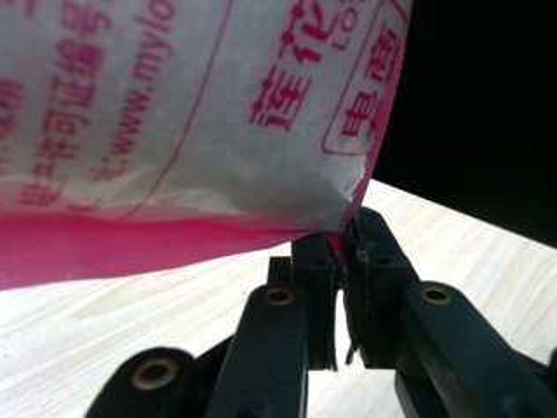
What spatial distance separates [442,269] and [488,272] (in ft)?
0.100

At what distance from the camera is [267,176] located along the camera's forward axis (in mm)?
74

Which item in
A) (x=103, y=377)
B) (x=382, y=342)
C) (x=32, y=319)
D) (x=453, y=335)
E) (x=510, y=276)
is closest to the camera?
(x=453, y=335)

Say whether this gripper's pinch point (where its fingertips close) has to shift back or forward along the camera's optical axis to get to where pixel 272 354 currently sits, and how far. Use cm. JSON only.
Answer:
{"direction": "back", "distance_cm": 5.5}

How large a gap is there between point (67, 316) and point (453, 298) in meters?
0.198

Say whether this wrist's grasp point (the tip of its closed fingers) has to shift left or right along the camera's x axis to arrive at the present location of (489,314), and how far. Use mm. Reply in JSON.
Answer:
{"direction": "right", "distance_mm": 105}

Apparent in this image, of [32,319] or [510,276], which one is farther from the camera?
[510,276]

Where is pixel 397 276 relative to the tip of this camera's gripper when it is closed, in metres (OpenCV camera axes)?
(0.008, 0.006, -0.036)

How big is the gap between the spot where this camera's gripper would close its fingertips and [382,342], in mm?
39

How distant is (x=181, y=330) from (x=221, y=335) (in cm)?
2.1

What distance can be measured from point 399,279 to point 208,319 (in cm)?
14.6

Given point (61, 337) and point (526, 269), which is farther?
point (526, 269)

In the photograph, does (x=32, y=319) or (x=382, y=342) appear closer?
(x=382, y=342)

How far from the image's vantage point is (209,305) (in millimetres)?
211

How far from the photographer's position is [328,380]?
17.1 centimetres

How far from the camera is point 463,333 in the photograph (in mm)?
59

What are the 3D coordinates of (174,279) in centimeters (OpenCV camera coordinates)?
(-6.1, 4.2, 22.8)

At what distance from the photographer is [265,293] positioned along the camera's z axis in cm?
7.4

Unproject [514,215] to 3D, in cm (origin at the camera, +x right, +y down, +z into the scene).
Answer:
(21.1, 0.5, 32.4)

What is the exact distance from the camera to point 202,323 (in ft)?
0.654

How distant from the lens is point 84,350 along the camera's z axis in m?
0.183

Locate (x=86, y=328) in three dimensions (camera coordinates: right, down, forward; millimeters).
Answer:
(-96, 60, 195)

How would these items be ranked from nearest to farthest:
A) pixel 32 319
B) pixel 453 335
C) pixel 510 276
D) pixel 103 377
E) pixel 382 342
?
pixel 453 335, pixel 382 342, pixel 103 377, pixel 32 319, pixel 510 276

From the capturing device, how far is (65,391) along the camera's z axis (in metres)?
0.165

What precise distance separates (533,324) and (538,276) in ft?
0.175

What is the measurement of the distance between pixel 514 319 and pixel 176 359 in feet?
0.698

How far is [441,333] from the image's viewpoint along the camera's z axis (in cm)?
6.0
